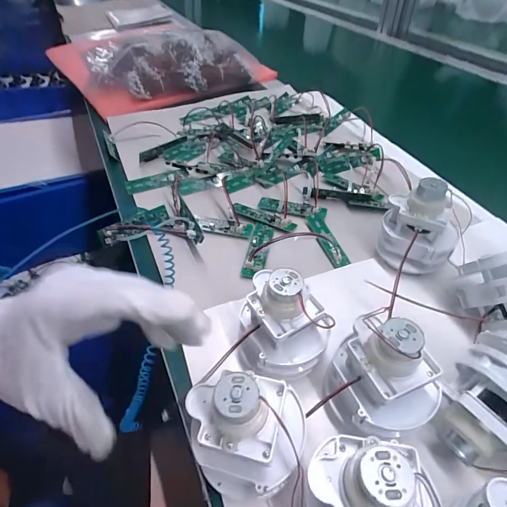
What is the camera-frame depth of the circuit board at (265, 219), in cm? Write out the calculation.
Edge pixels: (233, 206), (295, 228)
Real size across the line of sight ≈ 7.7 cm
Size in the image = √((295 − 233)² + (228 − 206)²) = 66 px
Focal length ≈ 340 px
Depth = focal length × real size / size in the image = 340 × 7.7 / 66 = 39.7 cm
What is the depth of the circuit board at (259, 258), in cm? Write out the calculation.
Edge pixels: (264, 224), (249, 279)
Real size across the line of sight ≈ 6.0 cm
Size in the image = √((264 − 249)² + (279 − 224)²) = 57 px
Depth = focal length × real size / size in the image = 340 × 6.0 / 57 = 35.8 cm
